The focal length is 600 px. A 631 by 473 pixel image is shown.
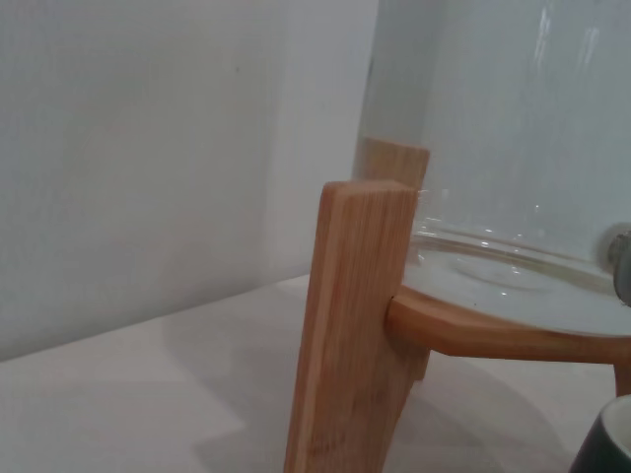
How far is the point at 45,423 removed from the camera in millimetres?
280

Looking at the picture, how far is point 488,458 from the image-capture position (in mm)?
304

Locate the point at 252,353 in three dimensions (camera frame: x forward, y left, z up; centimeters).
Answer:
(36.6, 3.4, -7.0)

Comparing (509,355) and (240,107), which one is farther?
(240,107)

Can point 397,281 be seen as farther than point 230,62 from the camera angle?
No

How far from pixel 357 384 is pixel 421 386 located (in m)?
0.144

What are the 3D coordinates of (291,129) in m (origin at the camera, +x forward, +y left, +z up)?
(0.451, 0.013, 0.082)

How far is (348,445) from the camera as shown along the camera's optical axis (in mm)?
240

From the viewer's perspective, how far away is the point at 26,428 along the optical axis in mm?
274

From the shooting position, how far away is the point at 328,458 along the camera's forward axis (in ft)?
0.766

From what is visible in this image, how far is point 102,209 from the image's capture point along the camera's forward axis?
353mm

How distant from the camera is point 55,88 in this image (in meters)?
0.309

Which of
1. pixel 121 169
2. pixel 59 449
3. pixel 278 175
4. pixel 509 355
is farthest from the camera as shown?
pixel 278 175

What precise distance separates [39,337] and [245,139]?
7.15 inches

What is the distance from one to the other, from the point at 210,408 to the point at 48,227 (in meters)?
0.134

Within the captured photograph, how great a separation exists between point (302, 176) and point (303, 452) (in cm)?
28.6

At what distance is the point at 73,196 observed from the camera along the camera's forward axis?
0.337 meters

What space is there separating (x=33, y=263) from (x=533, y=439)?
28.8cm

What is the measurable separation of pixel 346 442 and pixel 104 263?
0.200 metres

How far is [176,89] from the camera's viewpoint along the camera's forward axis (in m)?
0.363

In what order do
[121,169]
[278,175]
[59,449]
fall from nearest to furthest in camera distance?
[59,449] < [121,169] < [278,175]

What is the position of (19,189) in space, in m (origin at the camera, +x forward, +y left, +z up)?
(0.313, 0.149, 0.026)

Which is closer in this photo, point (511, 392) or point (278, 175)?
point (511, 392)
